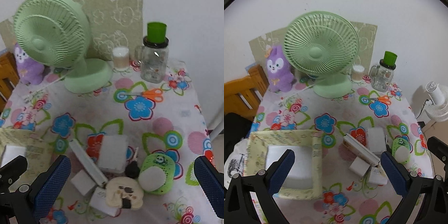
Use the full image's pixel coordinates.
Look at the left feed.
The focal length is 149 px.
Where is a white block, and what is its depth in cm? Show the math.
Location: (112, 151)
Edge pixels: (99, 151), (126, 155)
Size in the image = sqrt((126 - 99)^2 + (155 - 151)^2) = 27 px
Real size ≈ 5.8 cm
Distance = focal length * real size / size in the image = 149 * 5.8 / 27 = 32.0 cm
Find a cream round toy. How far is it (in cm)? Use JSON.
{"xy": [124, 194], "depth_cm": 25.3}
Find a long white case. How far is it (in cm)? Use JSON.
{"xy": [87, 163], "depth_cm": 28.0}
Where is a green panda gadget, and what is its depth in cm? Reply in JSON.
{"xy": [157, 174], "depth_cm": 28.0}
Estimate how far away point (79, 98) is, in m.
0.440
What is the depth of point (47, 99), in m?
0.445
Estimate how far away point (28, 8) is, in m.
0.191
